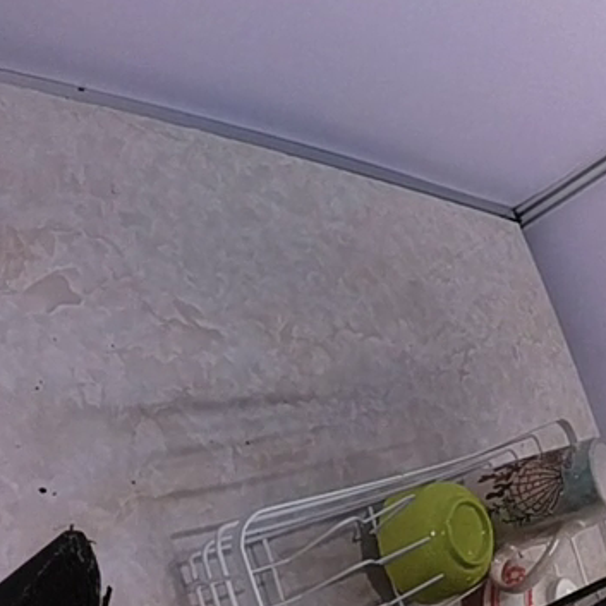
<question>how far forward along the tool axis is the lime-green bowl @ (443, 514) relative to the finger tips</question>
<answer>About 10.1 inches</answer>
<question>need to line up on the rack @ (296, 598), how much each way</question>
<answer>1.5 inches left, 12.2 inches down</answer>
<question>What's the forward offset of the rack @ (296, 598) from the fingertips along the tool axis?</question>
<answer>About 7.5 inches</answer>
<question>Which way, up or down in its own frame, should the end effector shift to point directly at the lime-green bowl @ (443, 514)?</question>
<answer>Down</answer>
